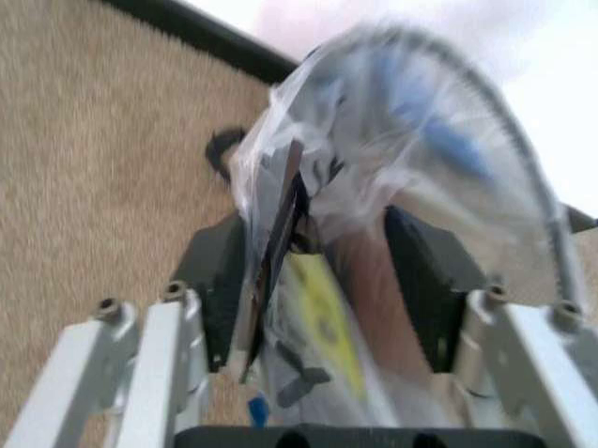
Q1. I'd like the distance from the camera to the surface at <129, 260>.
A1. approx. 34.8 cm

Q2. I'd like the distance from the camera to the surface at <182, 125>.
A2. approx. 40.2 cm

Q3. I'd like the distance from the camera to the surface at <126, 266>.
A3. approx. 34.6 cm

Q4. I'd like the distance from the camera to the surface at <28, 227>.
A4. approx. 32.0 cm

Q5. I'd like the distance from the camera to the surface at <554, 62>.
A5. approx. 36.8 cm

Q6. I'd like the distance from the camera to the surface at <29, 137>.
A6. approx. 33.6 cm

